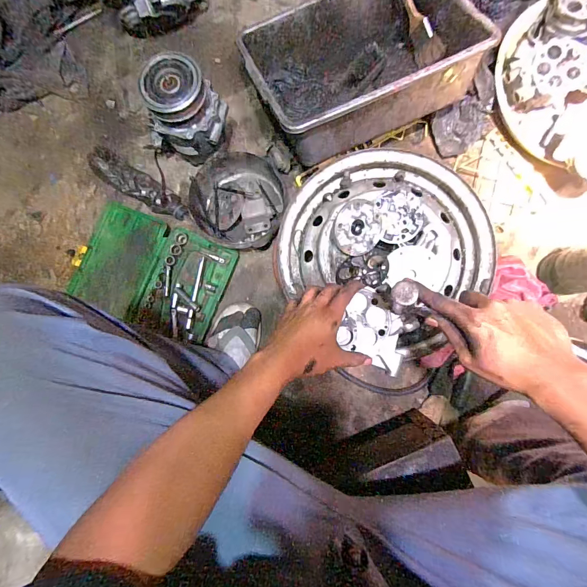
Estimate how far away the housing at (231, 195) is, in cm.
73.9
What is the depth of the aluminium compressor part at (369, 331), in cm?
48.8
